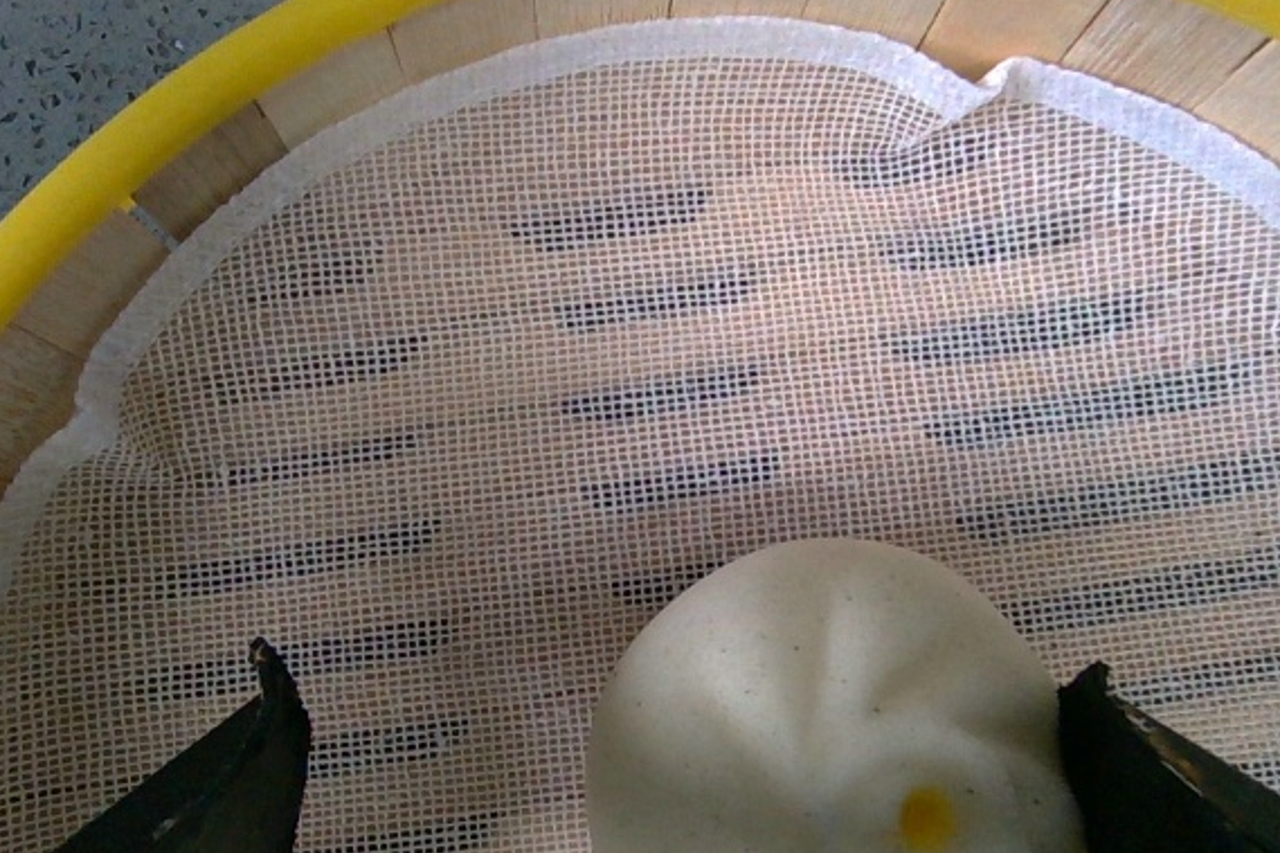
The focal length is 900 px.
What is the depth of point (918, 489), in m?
0.128
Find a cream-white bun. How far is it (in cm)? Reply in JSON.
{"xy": [833, 793], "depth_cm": 8.3}
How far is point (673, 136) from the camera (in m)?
0.125
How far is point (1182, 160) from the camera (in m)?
0.120
